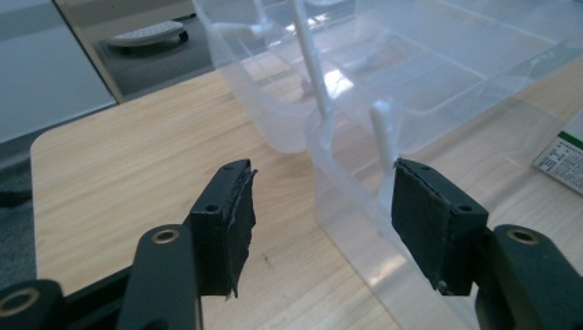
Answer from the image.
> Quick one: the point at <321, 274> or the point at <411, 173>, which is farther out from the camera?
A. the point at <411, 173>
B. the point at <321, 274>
B
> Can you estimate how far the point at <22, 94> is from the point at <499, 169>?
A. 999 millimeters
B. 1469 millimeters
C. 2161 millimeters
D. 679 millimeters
B
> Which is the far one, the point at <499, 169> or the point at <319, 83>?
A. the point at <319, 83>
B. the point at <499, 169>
B
